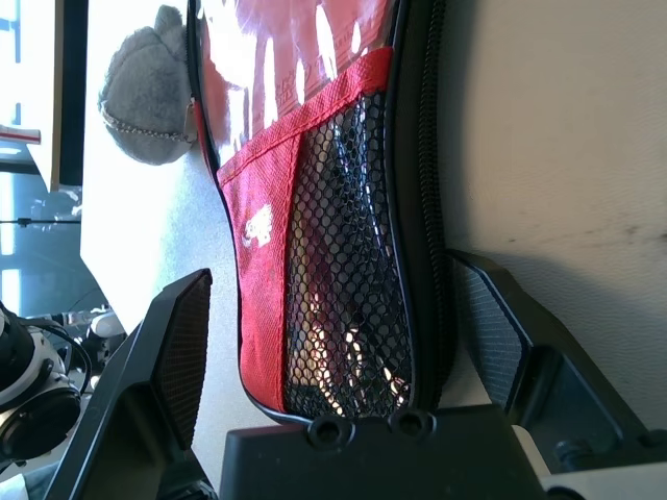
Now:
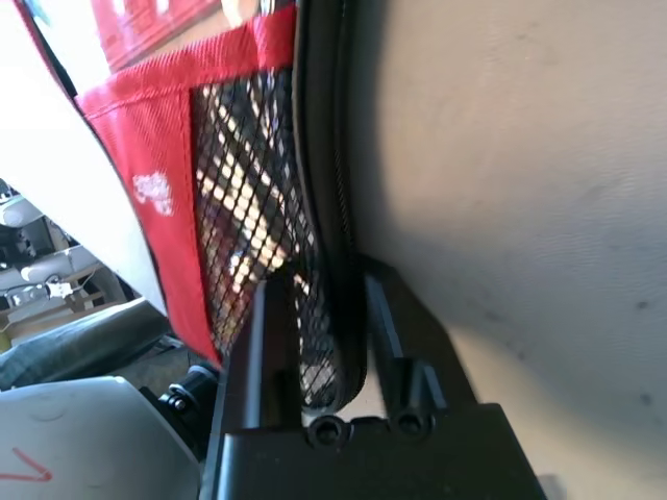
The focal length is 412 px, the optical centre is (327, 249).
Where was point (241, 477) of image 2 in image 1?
on the gripper
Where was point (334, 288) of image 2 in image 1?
moved
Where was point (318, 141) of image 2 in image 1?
moved
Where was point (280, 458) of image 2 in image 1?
on the gripper
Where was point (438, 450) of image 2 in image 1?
on the gripper
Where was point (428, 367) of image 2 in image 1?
on the gripper
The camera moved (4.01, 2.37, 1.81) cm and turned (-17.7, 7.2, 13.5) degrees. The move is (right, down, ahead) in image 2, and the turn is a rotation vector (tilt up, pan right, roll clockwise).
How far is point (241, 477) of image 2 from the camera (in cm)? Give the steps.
In image 1: it moves with the camera, so can't triangulate
Depth by eye ≈ 5.9 cm
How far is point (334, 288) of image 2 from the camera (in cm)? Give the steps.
In image 1: it moved, so can't triangulate
Depth by eye ≈ 12.6 cm
